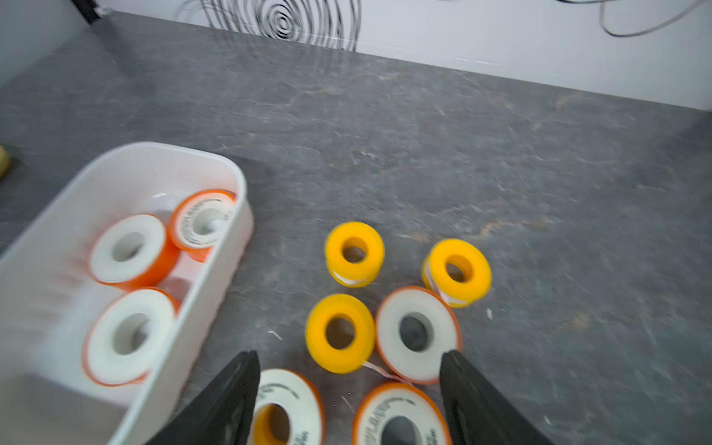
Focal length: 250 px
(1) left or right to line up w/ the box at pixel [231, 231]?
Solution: left
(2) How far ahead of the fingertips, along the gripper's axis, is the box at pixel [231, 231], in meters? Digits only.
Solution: 0.13
